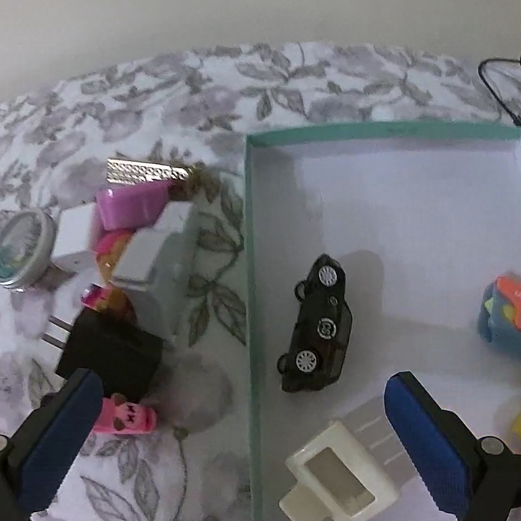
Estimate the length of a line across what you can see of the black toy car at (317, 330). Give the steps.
True size ≈ 6.6 cm
Opposite edges: (304, 390), (334, 259)
Apparent size = √((334 − 304)² + (390 − 259)²) = 134 px
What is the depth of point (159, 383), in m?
0.20
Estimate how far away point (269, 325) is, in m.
0.19
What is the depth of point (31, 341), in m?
0.22
